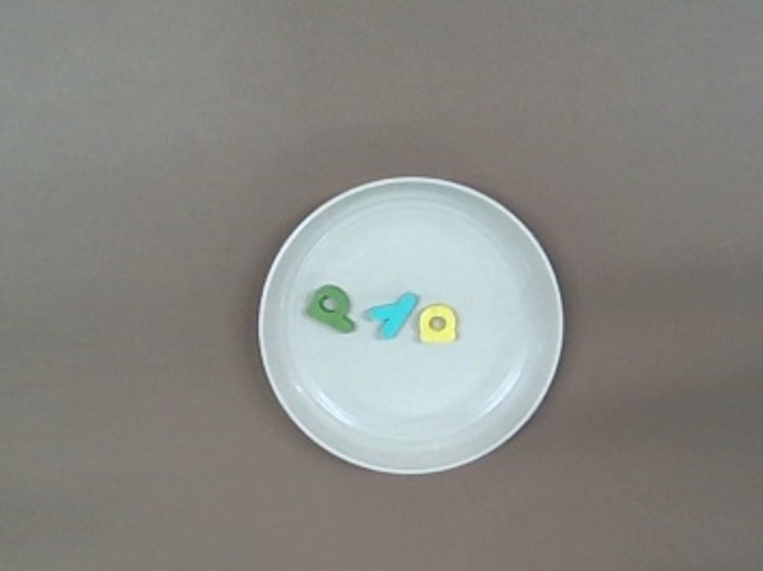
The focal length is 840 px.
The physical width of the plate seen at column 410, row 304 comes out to 7.8 inches.
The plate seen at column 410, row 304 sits 21.9 inches from the camera.
